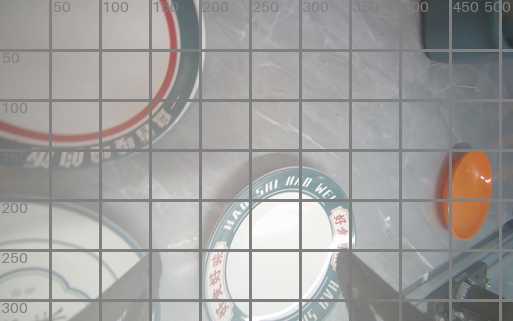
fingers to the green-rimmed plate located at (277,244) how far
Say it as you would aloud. Twelve centimetres
